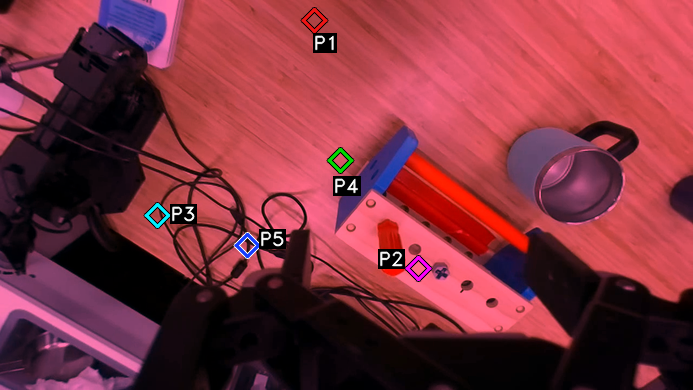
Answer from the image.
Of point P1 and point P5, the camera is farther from point P5.
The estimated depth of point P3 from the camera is 58.7 cm.
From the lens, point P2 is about 46.8 cm away.
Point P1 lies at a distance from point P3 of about 35.6 cm.
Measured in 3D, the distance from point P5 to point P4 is 19.6 cm.
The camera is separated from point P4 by 54.5 cm.
